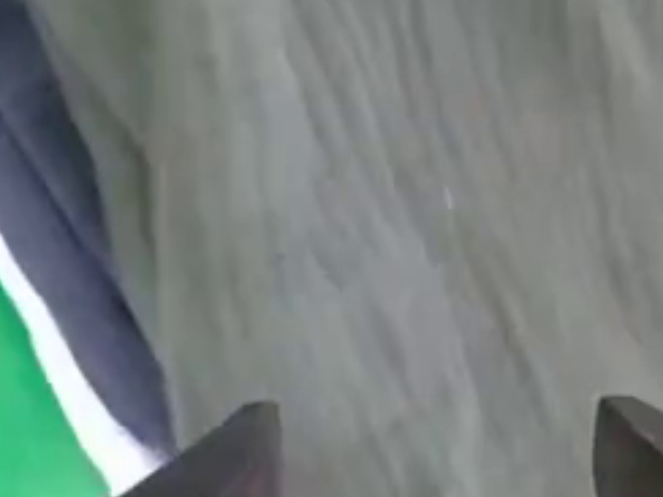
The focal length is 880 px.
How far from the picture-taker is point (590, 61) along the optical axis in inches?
7.22

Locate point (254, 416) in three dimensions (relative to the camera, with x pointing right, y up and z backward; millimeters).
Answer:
(-9, -19, -97)

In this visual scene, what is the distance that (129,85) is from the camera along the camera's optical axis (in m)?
0.172

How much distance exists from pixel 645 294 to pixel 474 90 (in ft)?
0.174

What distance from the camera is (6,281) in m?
0.213

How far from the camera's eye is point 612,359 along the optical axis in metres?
0.163

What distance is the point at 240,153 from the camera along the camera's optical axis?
0.541 feet

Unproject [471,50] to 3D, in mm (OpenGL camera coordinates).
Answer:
(29, 40, -181)

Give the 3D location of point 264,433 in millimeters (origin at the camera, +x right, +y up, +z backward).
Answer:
(-7, -20, -93)

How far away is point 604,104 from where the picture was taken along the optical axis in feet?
0.598

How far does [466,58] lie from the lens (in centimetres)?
18.1

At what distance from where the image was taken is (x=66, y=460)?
22.4 cm

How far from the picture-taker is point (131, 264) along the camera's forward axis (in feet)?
0.571
